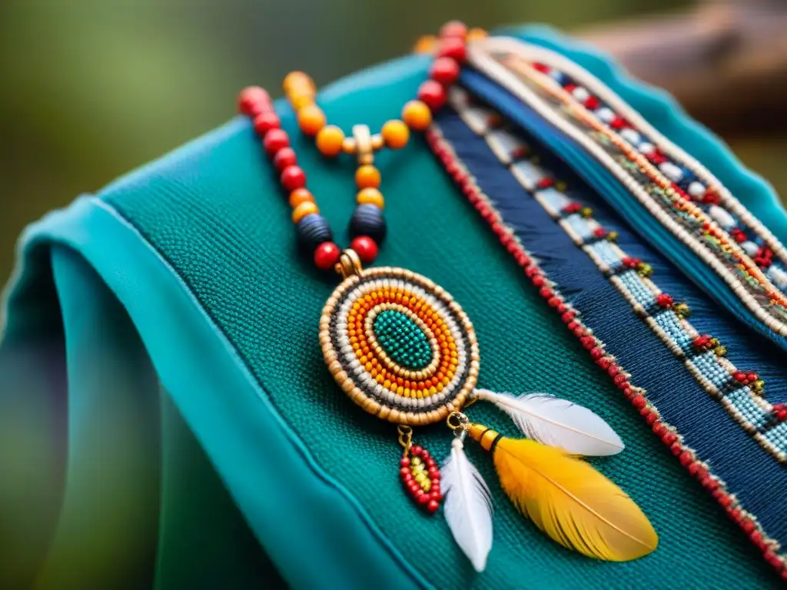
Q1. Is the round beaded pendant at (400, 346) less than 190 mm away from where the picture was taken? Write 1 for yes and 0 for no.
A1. 0

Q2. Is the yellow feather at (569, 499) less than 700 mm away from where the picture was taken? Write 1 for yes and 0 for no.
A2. 1

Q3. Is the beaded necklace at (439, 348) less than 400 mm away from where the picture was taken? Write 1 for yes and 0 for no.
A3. 1

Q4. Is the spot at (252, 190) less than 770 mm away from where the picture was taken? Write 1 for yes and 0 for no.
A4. 1

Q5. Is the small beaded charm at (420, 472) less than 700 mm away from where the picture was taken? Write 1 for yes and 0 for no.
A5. 1

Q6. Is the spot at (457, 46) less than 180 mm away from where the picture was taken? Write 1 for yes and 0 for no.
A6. 0

